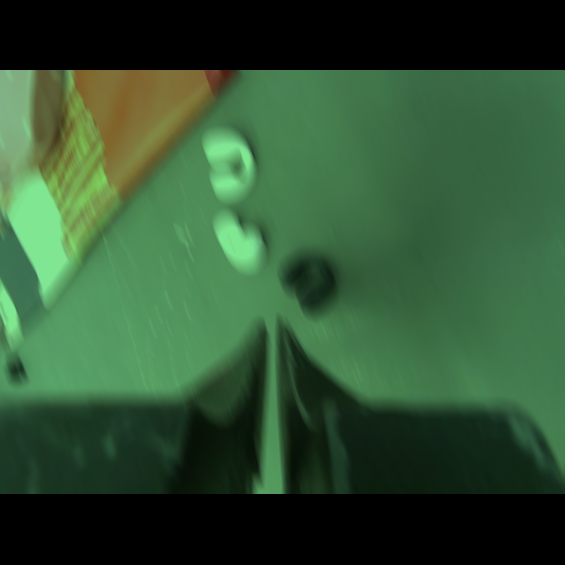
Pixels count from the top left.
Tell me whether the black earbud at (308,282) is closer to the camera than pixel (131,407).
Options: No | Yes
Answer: No
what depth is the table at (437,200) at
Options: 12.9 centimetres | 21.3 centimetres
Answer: 12.9 centimetres
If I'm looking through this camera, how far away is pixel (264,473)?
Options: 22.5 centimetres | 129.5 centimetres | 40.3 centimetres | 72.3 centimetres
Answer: 22.5 centimetres
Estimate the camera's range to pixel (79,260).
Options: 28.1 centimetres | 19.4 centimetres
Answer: 28.1 centimetres
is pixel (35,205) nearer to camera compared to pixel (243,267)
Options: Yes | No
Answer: No
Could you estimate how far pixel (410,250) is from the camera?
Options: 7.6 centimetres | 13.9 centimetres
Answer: 13.9 centimetres
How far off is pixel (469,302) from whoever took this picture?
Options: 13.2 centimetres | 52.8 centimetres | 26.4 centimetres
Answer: 13.2 centimetres
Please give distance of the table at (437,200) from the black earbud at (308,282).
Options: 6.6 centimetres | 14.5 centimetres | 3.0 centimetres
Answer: 6.6 centimetres
